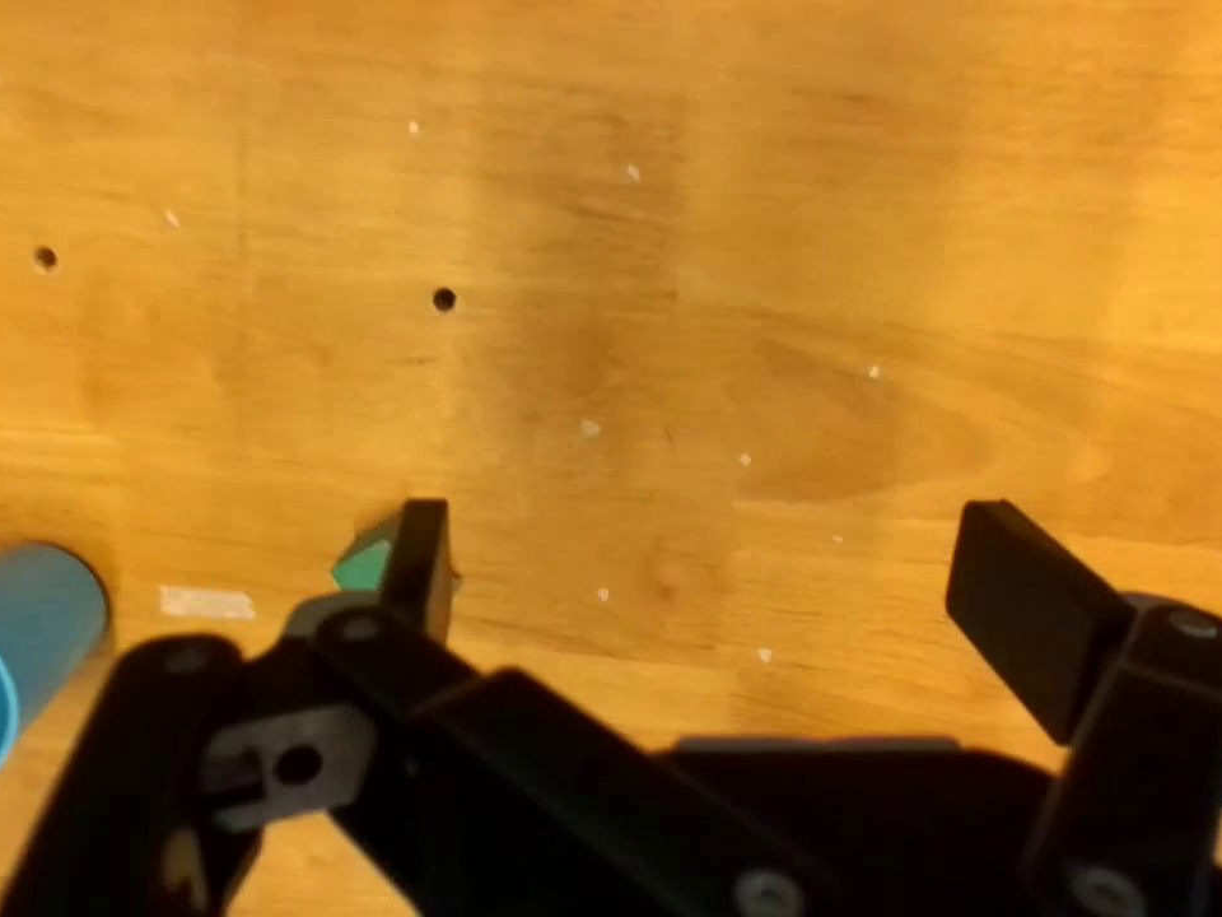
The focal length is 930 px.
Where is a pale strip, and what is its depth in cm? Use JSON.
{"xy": [206, 601], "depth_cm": 40.1}
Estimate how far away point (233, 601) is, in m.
0.40
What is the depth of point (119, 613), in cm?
40.6
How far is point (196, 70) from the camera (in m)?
0.35
